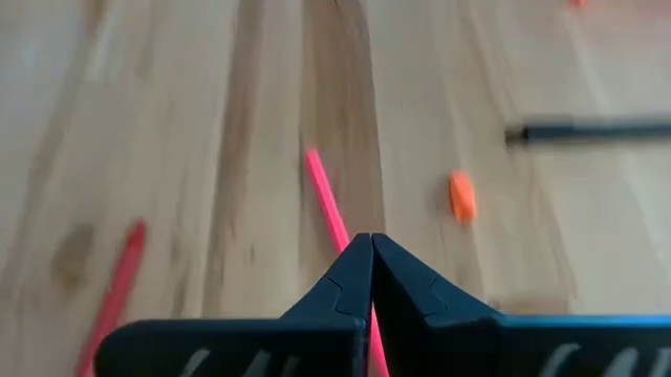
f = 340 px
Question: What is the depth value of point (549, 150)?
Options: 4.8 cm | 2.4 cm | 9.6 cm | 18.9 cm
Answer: 18.9 cm

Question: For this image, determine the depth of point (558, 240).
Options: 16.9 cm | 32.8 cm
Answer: 16.9 cm

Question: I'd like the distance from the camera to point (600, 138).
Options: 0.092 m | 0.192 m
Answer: 0.192 m

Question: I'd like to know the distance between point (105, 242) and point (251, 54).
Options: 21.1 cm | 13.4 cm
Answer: 13.4 cm

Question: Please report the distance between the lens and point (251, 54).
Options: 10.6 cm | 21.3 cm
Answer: 21.3 cm

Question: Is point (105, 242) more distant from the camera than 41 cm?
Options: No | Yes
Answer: No

